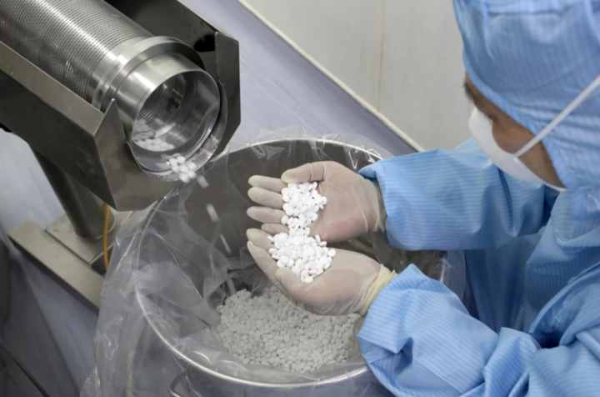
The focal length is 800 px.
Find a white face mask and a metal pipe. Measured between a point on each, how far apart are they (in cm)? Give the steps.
White face mask: at (499, 153), depth ≈ 90.1 cm
Metal pipe: at (76, 201), depth ≈ 130.3 cm
Difference in the image plane ≈ 59.2 cm
Depth difference = 130.3 - 90.1 = 40.2 cm
Total distance = √(difference in the image plane² + depth difference²) = √(59.2² + 40.2²) = 71.6 cm
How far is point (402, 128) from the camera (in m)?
1.586
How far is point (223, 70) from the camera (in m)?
0.962
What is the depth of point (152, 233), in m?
1.074
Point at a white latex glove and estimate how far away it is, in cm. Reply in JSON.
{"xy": [327, 287], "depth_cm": 101.7}
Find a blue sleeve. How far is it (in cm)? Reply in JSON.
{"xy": [457, 201], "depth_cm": 106.9}
